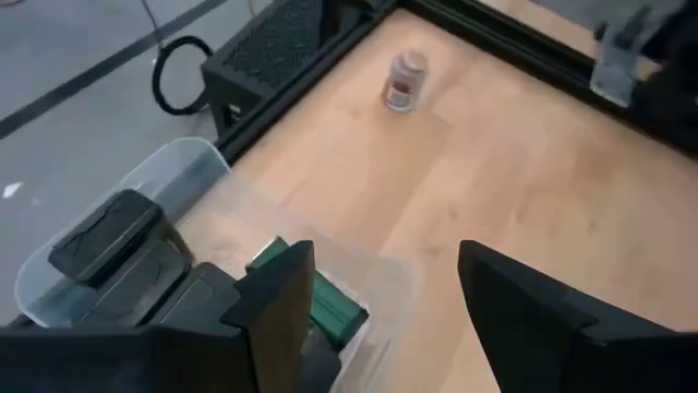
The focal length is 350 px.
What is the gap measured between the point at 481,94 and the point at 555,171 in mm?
128

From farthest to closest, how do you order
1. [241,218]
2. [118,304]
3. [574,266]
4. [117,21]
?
[117,21]
[574,266]
[241,218]
[118,304]

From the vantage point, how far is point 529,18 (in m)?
0.534

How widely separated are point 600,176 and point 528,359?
0.418 meters

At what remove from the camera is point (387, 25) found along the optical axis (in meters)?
0.472

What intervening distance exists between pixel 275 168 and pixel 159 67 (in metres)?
1.037

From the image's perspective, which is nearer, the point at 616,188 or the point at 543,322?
the point at 543,322

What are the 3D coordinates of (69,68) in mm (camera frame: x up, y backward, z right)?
(516, -1370, -1107)

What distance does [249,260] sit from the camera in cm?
29.1

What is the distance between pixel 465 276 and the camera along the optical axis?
0.331 ft

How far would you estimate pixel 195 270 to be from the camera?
0.194m

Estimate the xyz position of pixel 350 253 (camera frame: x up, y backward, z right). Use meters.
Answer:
(-0.047, -0.308, -0.001)

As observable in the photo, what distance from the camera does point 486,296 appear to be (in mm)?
88

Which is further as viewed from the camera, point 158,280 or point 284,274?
point 158,280

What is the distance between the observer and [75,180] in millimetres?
1154

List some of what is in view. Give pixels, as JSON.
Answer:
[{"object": "clear bin", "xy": [207, 164]}]

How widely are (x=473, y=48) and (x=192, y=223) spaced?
16.43 inches

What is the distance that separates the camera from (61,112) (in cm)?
126.9
